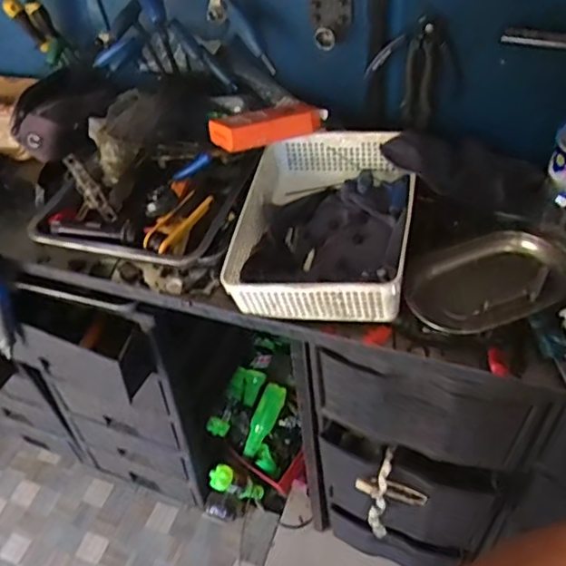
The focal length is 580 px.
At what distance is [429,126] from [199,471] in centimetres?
93.2

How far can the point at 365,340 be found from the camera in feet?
2.62

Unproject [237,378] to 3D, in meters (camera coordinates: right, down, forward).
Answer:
(-0.117, 0.244, 1.479)

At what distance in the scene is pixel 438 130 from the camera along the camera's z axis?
95.8 centimetres

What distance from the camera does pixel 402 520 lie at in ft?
3.97

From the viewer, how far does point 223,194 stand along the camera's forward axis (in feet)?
3.02

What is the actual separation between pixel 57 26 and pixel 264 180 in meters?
0.53

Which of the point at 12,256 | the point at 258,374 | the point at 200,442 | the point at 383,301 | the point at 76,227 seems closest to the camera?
the point at 383,301

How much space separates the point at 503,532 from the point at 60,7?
1258mm

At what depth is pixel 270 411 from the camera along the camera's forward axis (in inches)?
56.95

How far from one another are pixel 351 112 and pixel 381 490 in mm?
656

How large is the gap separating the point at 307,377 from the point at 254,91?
524 millimetres

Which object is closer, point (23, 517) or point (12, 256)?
point (12, 256)

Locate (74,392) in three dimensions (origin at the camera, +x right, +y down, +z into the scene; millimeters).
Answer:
(-468, 246, 1303)

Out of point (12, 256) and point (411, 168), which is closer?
point (411, 168)

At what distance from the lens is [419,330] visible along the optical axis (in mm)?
797

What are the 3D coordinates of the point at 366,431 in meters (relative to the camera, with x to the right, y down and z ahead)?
(0.140, 0.247, 0.966)

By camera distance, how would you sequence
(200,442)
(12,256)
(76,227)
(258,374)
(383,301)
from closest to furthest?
(383,301), (76,227), (12,256), (200,442), (258,374)

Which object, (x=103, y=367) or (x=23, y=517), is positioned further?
(x=23, y=517)

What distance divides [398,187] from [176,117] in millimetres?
373

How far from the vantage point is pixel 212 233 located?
909 millimetres

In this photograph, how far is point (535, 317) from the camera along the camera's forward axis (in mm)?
750

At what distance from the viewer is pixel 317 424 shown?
102.8cm
